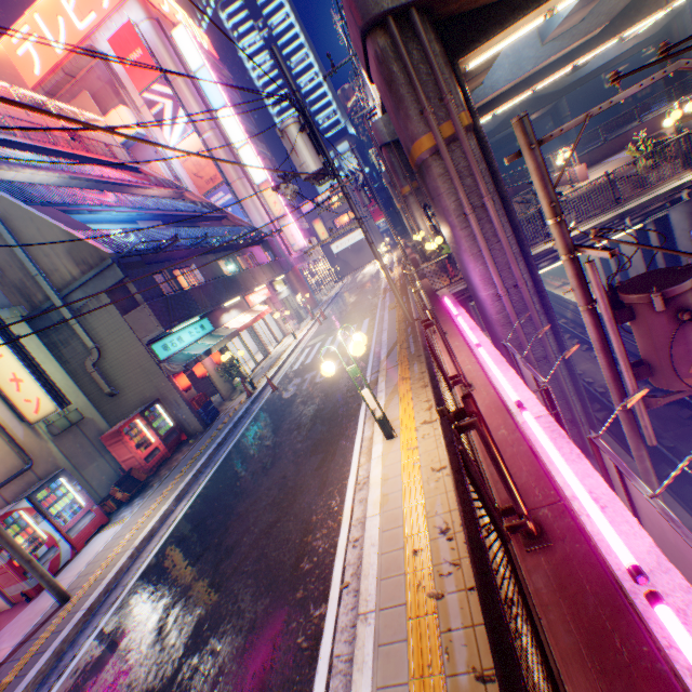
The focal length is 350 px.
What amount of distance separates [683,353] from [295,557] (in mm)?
6399

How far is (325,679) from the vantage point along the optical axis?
3676 millimetres

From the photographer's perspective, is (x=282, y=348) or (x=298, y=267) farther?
(x=298, y=267)

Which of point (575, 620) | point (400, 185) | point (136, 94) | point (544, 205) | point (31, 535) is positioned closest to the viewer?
point (575, 620)

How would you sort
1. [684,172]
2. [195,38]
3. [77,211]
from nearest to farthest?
[684,172], [77,211], [195,38]

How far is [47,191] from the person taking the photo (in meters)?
14.4

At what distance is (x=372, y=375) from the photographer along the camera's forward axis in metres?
10.9

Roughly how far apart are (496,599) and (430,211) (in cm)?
1707

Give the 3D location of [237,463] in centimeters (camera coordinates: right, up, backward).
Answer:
(-317, -342, -1008)

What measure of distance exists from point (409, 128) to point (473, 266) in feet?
13.7

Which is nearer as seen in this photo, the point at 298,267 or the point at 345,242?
the point at 298,267

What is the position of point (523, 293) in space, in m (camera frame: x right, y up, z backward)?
(5.14, 1.51, -9.99)

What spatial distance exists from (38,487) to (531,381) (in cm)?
1292

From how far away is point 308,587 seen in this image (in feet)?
15.9

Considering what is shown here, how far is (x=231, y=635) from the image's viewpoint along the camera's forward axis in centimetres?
479

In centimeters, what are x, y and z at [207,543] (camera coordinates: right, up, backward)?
(-287, -407, -714)

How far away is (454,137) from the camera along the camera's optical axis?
9.20 m

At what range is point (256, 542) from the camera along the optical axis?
250 inches

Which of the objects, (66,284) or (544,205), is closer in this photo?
(544,205)

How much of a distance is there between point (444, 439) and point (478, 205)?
9338 millimetres

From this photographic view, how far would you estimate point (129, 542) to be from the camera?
852 centimetres

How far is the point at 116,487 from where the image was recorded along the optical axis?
36.2 feet

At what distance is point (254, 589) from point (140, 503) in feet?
23.9
